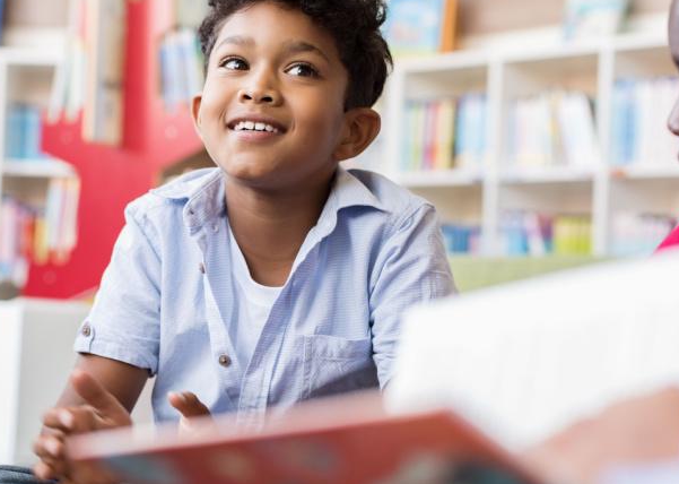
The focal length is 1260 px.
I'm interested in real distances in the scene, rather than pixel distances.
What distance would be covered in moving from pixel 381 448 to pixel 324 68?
1.01 metres

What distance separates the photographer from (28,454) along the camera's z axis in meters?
2.82

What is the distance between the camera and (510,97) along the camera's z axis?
13.8 ft

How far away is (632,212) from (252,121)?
2.84 meters

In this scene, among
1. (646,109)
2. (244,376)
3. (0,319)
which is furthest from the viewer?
(646,109)

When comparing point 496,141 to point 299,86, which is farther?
point 496,141

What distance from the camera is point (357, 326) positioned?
51.5 inches

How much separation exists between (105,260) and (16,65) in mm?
1602

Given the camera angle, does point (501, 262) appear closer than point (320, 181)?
No

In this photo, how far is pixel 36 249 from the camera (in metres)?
4.49

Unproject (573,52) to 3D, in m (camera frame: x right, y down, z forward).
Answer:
(0.72, -0.58, 4.00)

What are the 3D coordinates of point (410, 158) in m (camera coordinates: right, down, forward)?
(0.24, -0.29, 4.38)

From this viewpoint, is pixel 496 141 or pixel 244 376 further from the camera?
pixel 496 141

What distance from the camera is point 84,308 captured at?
290cm

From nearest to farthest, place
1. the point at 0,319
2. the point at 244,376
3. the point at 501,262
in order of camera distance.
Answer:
the point at 244,376, the point at 501,262, the point at 0,319

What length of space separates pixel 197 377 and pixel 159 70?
2.02m

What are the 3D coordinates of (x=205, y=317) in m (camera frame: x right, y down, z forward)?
(-0.14, 0.08, 1.31)

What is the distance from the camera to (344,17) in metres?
1.40

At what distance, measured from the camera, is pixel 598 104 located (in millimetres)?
4025

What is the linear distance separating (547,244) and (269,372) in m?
2.98

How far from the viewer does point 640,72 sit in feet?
13.1

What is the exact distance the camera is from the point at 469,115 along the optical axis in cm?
427

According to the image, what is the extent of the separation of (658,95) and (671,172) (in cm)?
25
